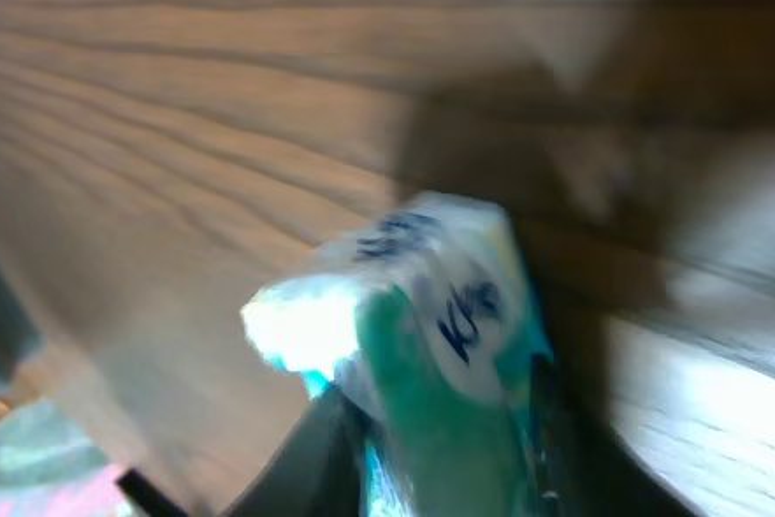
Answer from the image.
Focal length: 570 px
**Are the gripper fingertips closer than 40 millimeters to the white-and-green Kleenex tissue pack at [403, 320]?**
Yes.

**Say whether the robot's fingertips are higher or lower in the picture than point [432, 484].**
Higher.

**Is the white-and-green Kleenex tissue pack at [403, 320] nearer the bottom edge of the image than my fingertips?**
No.

